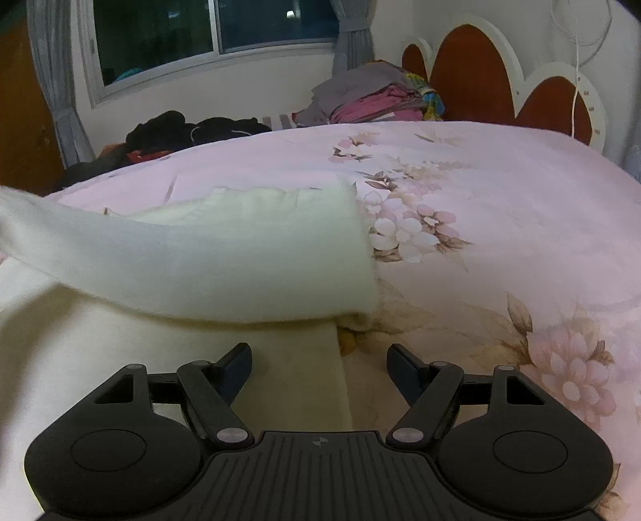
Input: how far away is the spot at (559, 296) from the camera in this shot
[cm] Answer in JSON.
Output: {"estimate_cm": 17.7}
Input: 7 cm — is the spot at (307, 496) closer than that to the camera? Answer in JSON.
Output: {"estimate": true}
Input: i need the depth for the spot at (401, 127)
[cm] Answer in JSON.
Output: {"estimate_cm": 44.6}
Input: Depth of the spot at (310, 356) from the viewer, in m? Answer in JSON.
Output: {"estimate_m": 0.141}
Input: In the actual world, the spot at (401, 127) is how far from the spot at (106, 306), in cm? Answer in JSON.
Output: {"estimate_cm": 48.2}
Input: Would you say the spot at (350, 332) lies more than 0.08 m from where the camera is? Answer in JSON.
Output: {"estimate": true}
